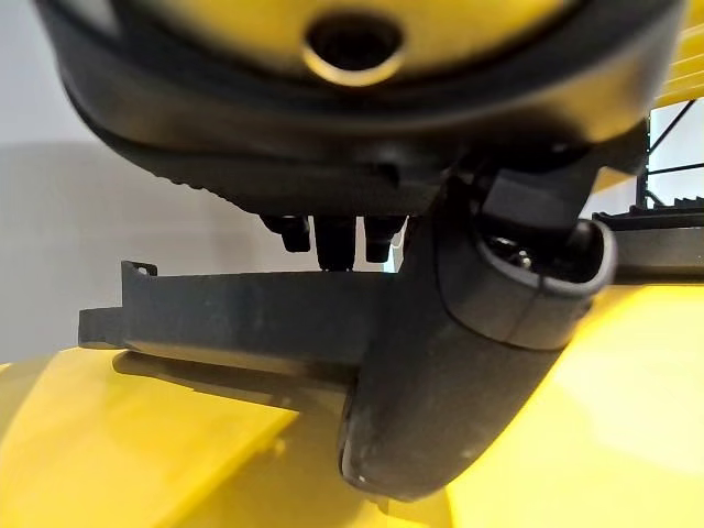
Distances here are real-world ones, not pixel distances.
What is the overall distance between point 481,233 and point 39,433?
167 mm

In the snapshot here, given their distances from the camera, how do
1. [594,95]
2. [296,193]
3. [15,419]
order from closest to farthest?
[594,95] → [296,193] → [15,419]

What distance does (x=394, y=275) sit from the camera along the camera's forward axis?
0.076m

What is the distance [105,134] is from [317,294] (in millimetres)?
54

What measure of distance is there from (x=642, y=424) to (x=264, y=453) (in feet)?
0.376

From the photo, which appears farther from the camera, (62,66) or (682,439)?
(682,439)

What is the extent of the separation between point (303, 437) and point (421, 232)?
0.076 meters

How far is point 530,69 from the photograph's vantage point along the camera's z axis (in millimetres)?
46

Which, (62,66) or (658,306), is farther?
(658,306)

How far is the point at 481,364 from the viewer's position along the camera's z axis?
0.066m

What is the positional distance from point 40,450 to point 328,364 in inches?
4.47

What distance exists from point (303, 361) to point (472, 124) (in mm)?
69

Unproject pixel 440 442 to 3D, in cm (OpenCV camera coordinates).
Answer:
(1.7, 3.7, 7.6)

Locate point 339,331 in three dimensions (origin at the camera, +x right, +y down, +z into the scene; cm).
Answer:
(-0.7, 1.3, 8.4)

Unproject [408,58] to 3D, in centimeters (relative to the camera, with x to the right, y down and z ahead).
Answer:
(0.6, -3.1, 4.7)

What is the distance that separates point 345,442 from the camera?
0.277 ft

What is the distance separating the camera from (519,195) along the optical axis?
0.189 feet

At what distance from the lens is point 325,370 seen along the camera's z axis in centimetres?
8.8

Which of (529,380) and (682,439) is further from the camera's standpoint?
(682,439)

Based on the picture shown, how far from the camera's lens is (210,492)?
9.3cm

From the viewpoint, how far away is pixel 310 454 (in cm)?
10.1

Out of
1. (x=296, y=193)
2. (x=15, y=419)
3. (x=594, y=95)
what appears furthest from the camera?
(x=15, y=419)

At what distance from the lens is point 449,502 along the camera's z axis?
9.2cm
